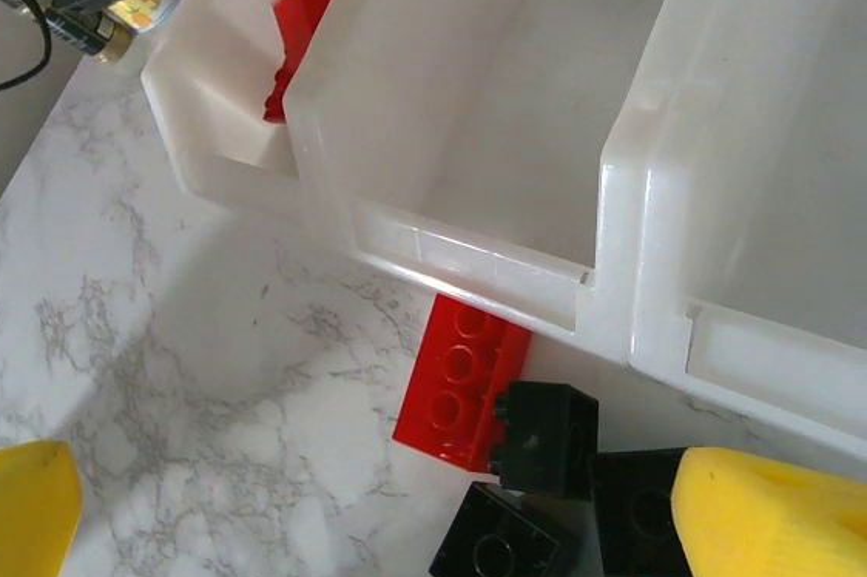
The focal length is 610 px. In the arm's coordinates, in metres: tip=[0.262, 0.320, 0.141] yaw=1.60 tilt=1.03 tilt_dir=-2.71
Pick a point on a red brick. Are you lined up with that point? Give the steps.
Red brick: at (458, 377)
Spot straight below the gripper: (582, 513)
Gap right in the image ~ -0.036 m
Gap up in the image ~ 0.044 m
Image right, in the arm's axes = (cos(yaw), sin(yaw)) = (cos(1.60), sin(1.60)) = (-0.029, 1.000)
Image up, in the arm's axes = (-sin(yaw), cos(yaw)) = (-1.000, -0.029)
Move = gap right * image right + gap up * image up = -0.036 * (-0.029, 1.000) + 0.044 * (-1.000, -0.029) = (-0.043, -0.037) m
Goal = tip + move = (0.262, 0.320) + (-0.043, -0.037) = (0.219, 0.283) m
Distance to move = sqrt((-0.043)**2 + (-0.037)**2) = 0.057 m
Lined up (within 0.02 m)? 0.057 >= 0.02, so no
